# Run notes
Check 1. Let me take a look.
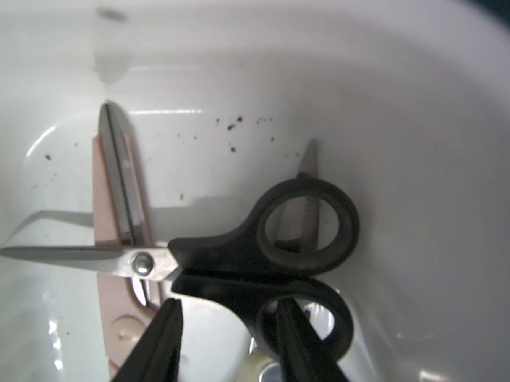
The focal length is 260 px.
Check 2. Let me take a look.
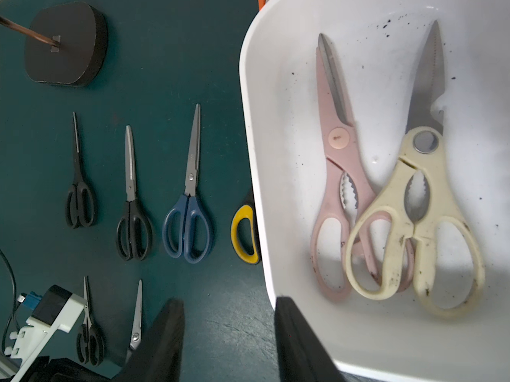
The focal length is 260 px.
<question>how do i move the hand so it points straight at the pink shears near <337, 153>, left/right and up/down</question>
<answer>It needs 10 centimetres to the right and 0 centimetres up.</answer>
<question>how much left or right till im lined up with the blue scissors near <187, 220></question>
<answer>From here, 4 centimetres to the left.</answer>
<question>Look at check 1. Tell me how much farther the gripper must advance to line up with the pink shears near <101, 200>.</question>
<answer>I'd say 2 centimetres.</answer>
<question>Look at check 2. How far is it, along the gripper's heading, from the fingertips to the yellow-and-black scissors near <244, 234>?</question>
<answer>Close to 15 centimetres.</answer>
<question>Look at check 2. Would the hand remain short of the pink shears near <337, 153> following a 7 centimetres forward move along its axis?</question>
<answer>Yes</answer>
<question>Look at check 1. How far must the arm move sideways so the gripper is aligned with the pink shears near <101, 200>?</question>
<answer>Estimate: 5 centimetres to the left.</answer>
